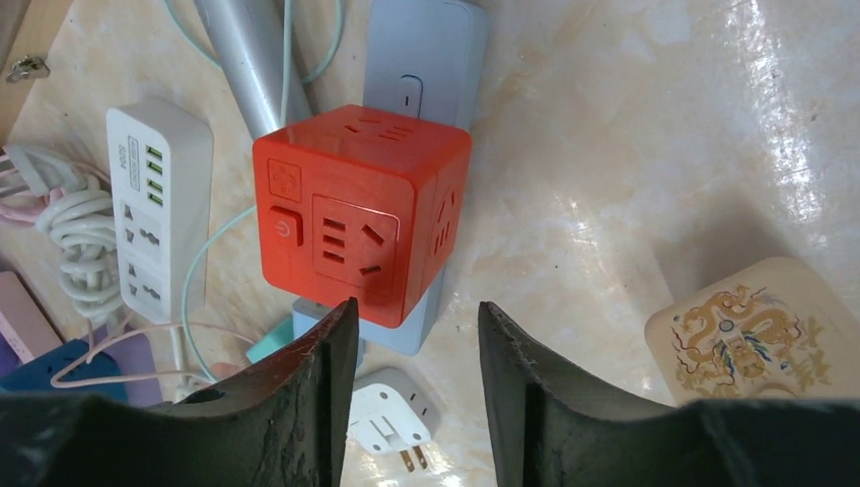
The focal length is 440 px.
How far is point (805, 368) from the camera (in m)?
0.128
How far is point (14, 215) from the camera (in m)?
0.335
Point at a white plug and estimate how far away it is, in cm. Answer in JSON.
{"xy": [392, 410], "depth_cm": 28.4}
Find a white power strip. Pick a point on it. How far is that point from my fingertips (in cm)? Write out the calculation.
Where the fingertips would meet: at (418, 307), depth ≈ 14.9 cm
White power strip: at (159, 139), depth ≈ 23.9 cm
Forward = object depth - fingertip depth = 23.9 - 14.9 = 9.0 cm
Right of the fingertips ≈ -14.5 cm
Down from the fingertips ≈ -7.9 cm
Straight-line distance = sqrt(forward^2 + right^2 + down^2) = sqrt(9.0^2 + (-14.5)^2 + (-7.9)^2) = 18.8 cm
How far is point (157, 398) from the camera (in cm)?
43.2
